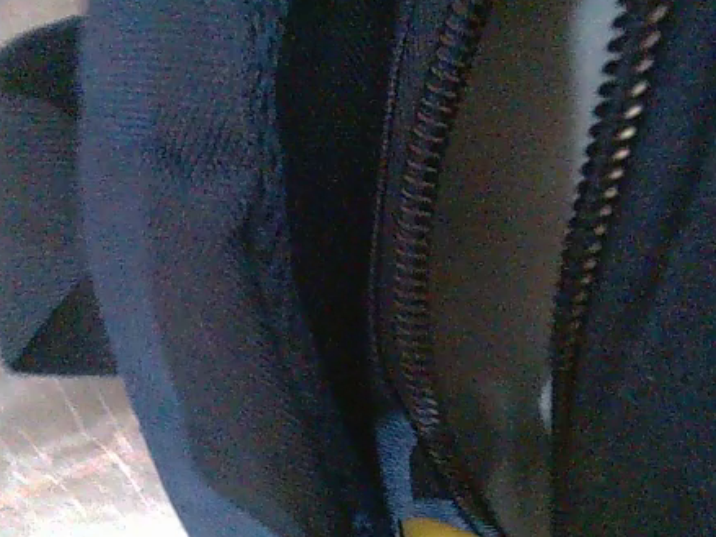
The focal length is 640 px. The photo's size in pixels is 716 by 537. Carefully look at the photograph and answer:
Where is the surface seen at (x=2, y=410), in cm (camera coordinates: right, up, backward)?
(-7.3, -2.9, -12.8)

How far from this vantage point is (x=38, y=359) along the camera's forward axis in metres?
0.126

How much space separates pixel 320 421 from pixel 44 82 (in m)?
0.080

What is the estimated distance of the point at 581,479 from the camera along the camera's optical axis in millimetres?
76

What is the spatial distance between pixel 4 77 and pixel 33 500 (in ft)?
0.279

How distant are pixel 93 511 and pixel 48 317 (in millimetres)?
46

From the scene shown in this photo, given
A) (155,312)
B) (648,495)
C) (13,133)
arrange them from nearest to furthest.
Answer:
(648,495), (155,312), (13,133)

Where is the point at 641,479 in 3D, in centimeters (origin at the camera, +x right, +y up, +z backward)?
(3.1, -2.3, -6.8)

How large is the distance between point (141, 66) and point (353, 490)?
6.5cm

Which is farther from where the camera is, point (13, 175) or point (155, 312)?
point (13, 175)

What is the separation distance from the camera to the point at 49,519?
0.134m

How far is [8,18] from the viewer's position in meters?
0.123

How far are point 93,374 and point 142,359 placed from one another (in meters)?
0.041

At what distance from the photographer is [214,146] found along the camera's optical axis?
0.084 m

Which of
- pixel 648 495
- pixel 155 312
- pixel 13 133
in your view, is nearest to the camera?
pixel 648 495

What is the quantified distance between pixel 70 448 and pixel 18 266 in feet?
0.133

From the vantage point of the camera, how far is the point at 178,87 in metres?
0.083

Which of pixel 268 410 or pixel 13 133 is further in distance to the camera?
pixel 13 133

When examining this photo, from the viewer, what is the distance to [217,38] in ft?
0.270

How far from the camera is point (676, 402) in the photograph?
0.067m

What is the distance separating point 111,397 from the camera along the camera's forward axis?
13.6 cm

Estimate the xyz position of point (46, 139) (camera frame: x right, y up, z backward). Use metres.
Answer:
(-0.057, 0.023, -0.117)

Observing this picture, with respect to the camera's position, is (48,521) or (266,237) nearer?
(266,237)
